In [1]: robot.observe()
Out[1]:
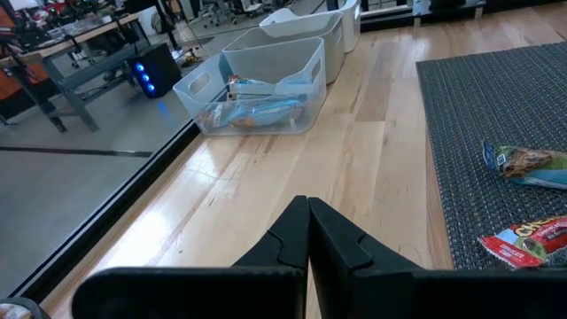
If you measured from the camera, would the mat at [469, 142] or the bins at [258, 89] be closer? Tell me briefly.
The mat, I think.
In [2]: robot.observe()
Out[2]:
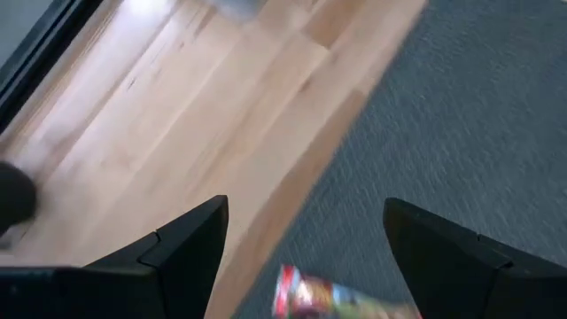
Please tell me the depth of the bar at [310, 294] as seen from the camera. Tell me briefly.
Maybe 25.1 cm.
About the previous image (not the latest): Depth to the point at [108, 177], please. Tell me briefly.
The depth is 209.0 cm.
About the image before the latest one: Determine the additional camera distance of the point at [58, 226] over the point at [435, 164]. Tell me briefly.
Around 149.9 cm, I think.
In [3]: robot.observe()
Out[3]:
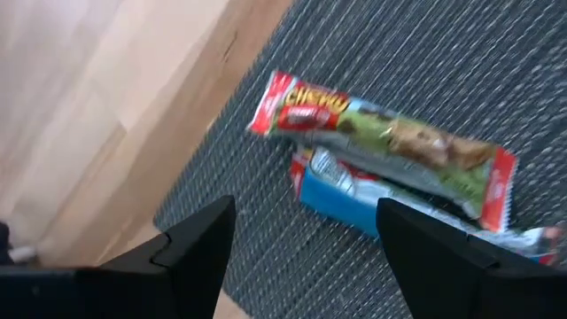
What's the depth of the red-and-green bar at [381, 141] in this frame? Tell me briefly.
About 13.6 cm.
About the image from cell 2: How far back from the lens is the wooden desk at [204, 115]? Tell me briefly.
It's about 31.2 cm away.
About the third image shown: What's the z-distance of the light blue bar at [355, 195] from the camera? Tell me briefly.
It's about 14.3 cm away.
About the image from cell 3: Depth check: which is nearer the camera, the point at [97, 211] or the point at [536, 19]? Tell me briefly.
It's the point at [536, 19].
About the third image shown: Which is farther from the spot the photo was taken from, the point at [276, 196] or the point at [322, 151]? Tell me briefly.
My answer is the point at [276, 196].
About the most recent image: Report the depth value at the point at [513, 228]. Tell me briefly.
14.7 cm.
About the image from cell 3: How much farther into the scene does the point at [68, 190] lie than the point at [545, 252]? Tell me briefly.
10.2 cm more distance.
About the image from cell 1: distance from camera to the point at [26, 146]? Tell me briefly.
I'd estimate 306.2 cm.
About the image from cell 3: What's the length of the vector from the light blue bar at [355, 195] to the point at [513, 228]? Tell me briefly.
approx 8.5 cm
